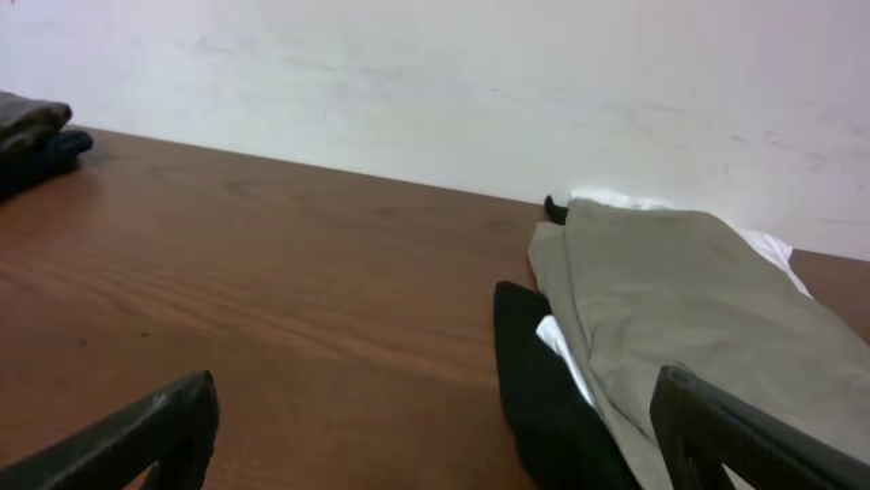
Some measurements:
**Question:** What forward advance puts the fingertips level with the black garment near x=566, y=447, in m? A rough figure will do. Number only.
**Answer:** 0.13

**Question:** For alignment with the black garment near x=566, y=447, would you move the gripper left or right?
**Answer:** right

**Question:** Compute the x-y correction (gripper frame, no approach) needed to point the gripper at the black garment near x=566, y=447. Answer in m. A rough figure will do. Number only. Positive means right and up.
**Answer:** [0.08, -0.16]

